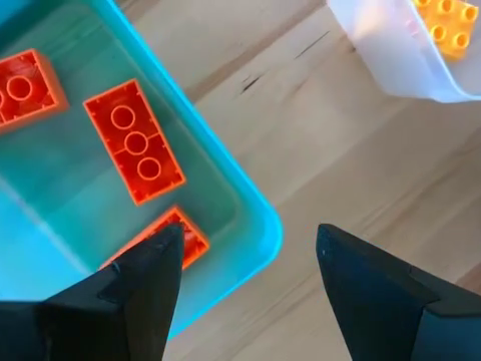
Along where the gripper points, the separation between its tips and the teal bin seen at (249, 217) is 10 centimetres.
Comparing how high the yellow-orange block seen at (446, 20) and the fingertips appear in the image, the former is higher.
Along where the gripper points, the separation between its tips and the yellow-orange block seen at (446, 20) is 12 centimetres.
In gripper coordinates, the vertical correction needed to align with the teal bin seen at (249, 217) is 4 centimetres down.
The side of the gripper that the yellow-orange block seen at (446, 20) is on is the right.
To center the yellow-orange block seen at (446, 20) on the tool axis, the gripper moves 12 centimetres to the right and 8 centimetres up.
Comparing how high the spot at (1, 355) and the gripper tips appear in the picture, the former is lower.
